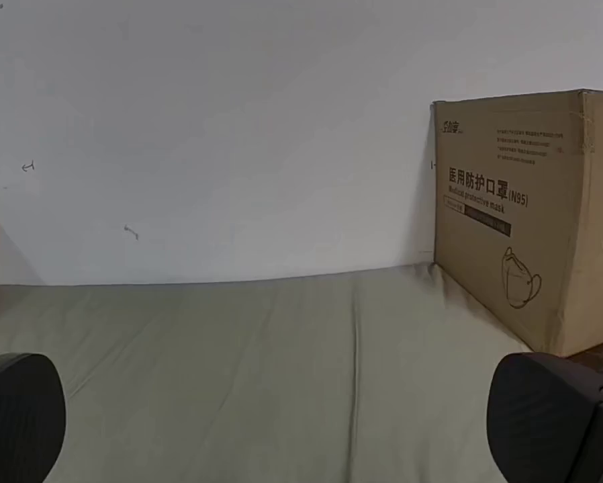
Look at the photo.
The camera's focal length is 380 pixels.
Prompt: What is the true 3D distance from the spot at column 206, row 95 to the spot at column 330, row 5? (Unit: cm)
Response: From the spot at column 206, row 95 to the spot at column 330, row 5 it is 44.3 cm.

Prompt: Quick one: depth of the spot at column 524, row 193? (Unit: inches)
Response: The estimated depth of the spot at column 524, row 193 from the camera is 27.5 in.

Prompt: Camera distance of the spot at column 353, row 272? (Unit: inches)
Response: Looking through the camera, the spot at column 353, row 272 is about 45.6 in away.

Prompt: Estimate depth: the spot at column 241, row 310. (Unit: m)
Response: From the lens, the spot at column 241, row 310 is about 0.953 m away.

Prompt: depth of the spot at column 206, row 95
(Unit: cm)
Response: The z-distance from the camera to the spot at column 206, row 95 is 98.3 cm.

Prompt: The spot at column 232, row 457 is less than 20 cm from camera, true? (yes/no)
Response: No

